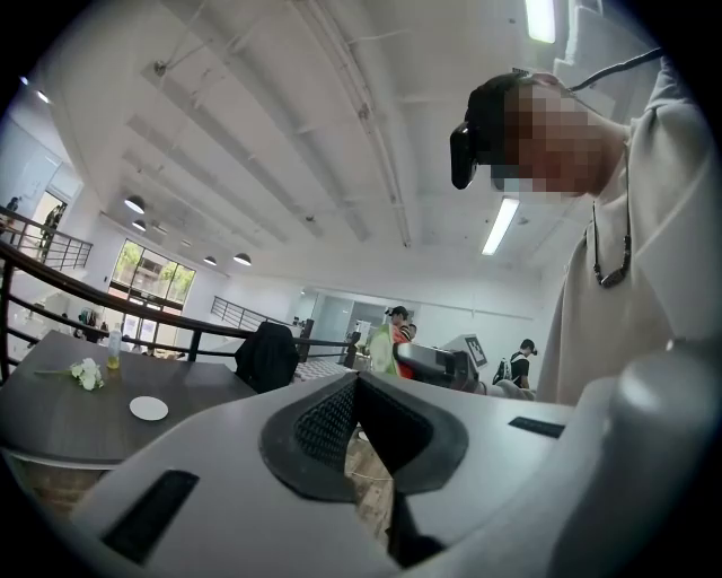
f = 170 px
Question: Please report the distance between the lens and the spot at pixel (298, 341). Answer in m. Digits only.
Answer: 1.77

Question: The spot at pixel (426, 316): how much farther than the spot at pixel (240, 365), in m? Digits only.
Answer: 2.23

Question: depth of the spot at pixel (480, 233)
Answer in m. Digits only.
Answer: 2.67

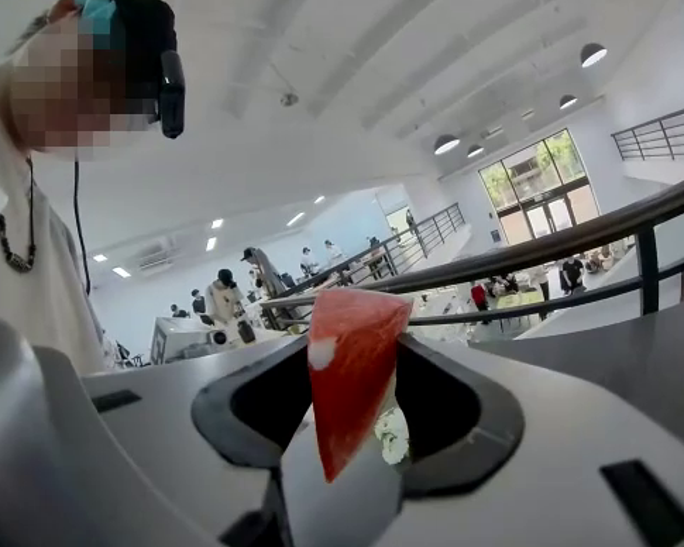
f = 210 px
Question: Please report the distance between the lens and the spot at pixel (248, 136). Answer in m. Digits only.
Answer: 2.57

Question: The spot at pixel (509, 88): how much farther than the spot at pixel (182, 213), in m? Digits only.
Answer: 0.99

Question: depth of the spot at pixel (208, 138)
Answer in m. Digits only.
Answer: 2.20

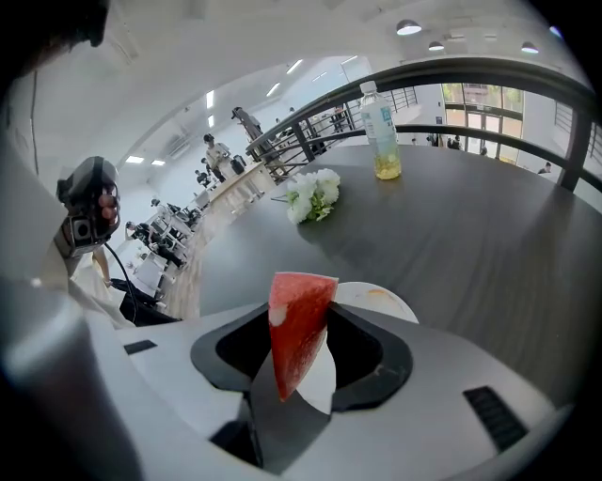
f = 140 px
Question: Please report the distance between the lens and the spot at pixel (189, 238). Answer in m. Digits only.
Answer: 3.85

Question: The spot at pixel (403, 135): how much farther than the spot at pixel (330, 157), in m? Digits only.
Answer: 3.55

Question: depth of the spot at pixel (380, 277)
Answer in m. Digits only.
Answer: 0.17

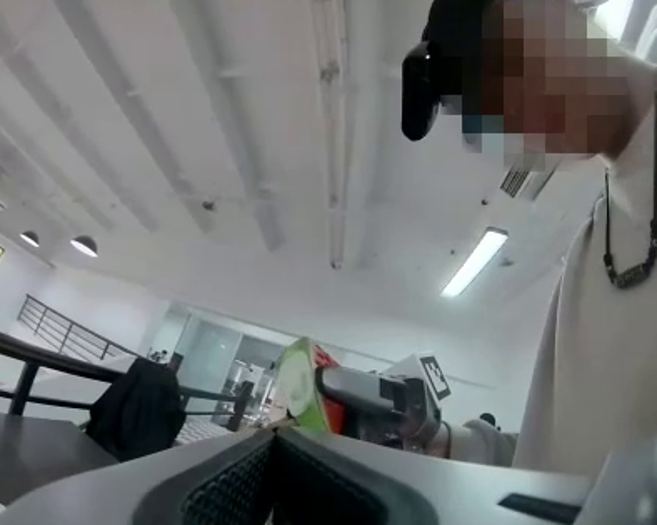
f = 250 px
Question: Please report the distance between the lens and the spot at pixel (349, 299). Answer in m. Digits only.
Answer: 4.00

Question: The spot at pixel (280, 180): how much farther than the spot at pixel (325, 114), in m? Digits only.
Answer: 1.16

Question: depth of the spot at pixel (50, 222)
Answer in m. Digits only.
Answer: 4.16

